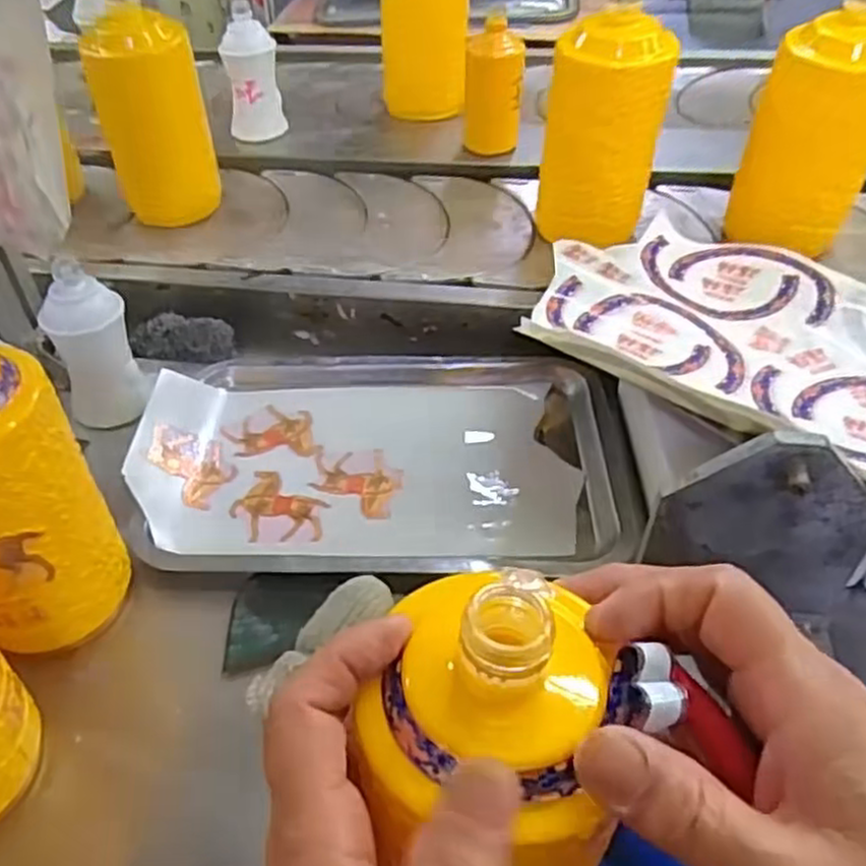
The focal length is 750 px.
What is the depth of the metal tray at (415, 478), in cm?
51.1
